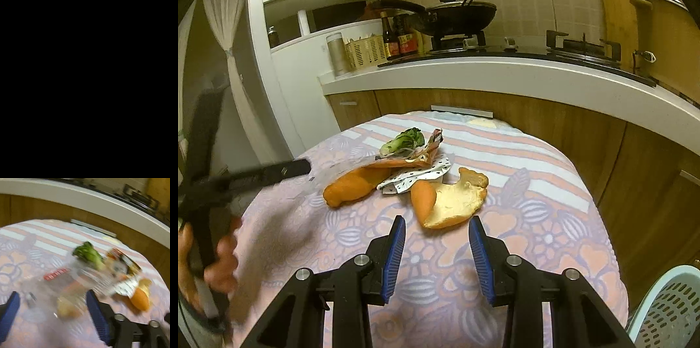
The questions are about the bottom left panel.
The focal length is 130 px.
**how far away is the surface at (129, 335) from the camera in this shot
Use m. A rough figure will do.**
The camera sees the surface at (129, 335) at a depth of 0.07 m.

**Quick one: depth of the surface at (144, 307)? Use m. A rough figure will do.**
The camera sees the surface at (144, 307) at a depth of 0.20 m.

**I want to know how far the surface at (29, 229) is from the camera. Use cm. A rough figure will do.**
The surface at (29, 229) is at a depth of 28 cm.

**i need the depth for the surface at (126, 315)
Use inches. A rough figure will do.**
In camera coordinates, the surface at (126, 315) has a depth of 8 in.

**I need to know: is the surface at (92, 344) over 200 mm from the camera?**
No

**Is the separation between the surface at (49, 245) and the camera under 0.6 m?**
Yes

